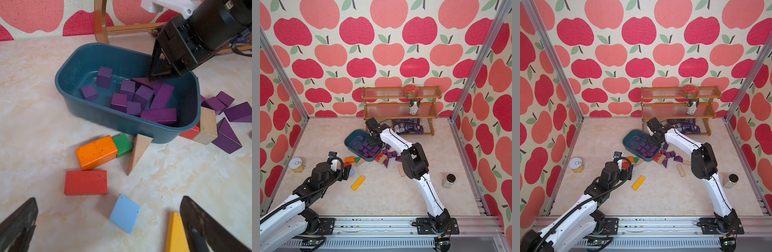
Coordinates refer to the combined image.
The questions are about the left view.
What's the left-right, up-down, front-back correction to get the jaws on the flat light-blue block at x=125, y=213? Right 2.2 cm; down 8.0 cm; forward 4.3 cm
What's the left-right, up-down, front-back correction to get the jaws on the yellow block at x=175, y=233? Right 8.4 cm; down 10.4 cm; forward 3.5 cm
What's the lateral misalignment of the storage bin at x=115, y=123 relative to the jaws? Right 1.4 cm
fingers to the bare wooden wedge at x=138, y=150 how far Approximately 13.0 cm
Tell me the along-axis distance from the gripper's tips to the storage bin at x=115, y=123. Approximately 15.0 cm
